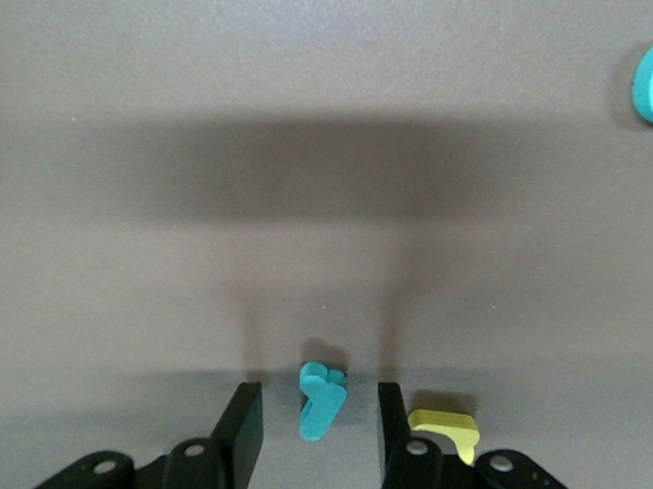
Operator: Estimate the distance from the camera to the point at (544, 143). Use a full sentence.
Robot: Looking through the camera, the point at (544, 143) is about 130 millimetres away.
Operator: Tell me: the point at (55, 50) or the point at (138, 292), which is nearer the camera? Use a full sentence.
Robot: Looking at the point at (55, 50) and the point at (138, 292), what sits nearer the lens is the point at (55, 50).
Operator: Please compute the straight-line distance between the point at (544, 143) and the point at (55, 50). Use a full sentence.
Robot: The direct distance between the point at (544, 143) and the point at (55, 50) works out to 134 millimetres.
Operator: farther from camera: the point at (147, 49) or the point at (300, 456)? Use a full sentence.
Robot: In terms of distance to the camera, between the point at (147, 49) and the point at (300, 456) the larger belongs to the point at (300, 456).
Operator: For this image, determine the depth of the point at (232, 456). Use a full sentence.
Robot: The estimated depth of the point at (232, 456) from the camera is 128 millimetres.
Operator: Estimate the real-world distance between the point at (232, 456) and the point at (300, 456). Use a full sentence.
Robot: The direct distance between the point at (232, 456) and the point at (300, 456) works out to 52 millimetres.
